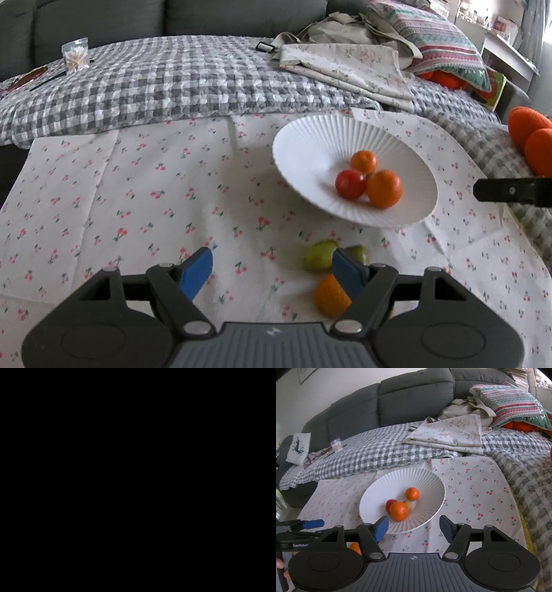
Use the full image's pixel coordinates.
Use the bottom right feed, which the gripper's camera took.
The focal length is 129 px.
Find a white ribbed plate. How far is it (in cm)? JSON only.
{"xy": [424, 478], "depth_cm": 34.7}
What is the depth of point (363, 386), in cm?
88.1
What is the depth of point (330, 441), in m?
1.02
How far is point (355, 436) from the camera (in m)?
0.88
